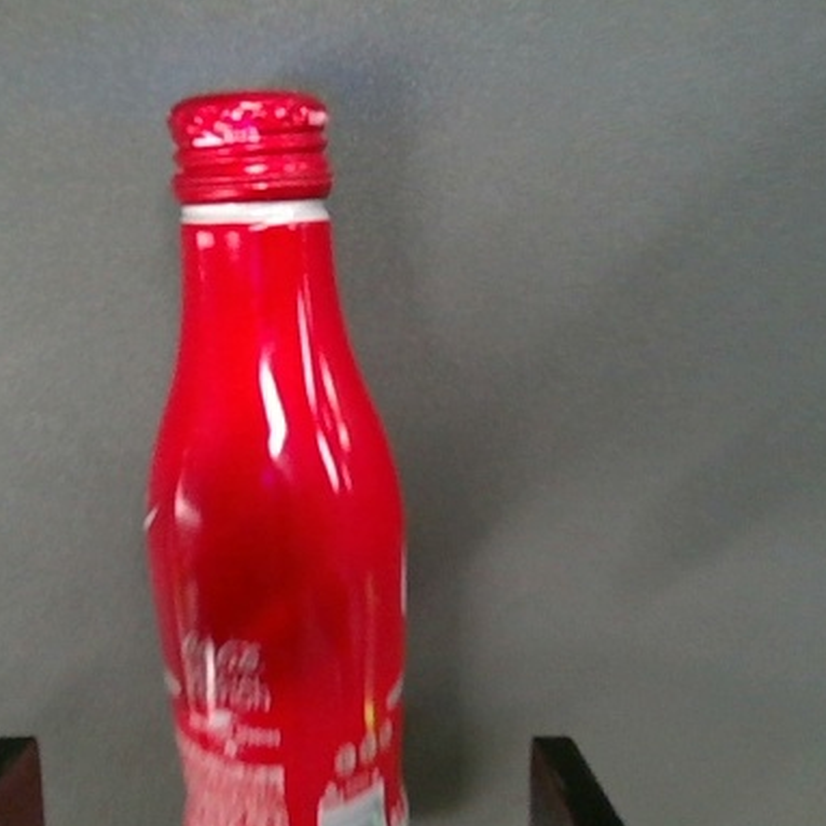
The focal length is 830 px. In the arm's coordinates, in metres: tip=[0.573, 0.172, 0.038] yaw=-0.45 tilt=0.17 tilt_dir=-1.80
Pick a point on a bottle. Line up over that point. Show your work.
Bottle: pixel (277, 529)
Spot straight below the gripper: (276, 752)
Offset right in the image ≈ 0.002 m
Offset up in the image ≈ 0.045 m
Image right, in the arm's axes = (cos(yaw), sin(yaw)) = (cos(-0.45), sin(-0.45)) = (0.900, -0.435)
Image up, in the arm's axes = (-sin(yaw), cos(yaw)) = (0.435, 0.900)
Move = offset right × image right + offset up × image up = 0.002 × (0.900, -0.435) + 0.045 × (0.435, 0.900) = (0.021, 0.040) m
Goal = tip + move = (0.573, 0.172) + (0.021, 0.040) = (0.594, 0.212) m
Distance to move = √(0.021² + 0.040²) = 0.045 m
Already lined up (within 0.02 m)? 0.045 ≥ 0.02, so no
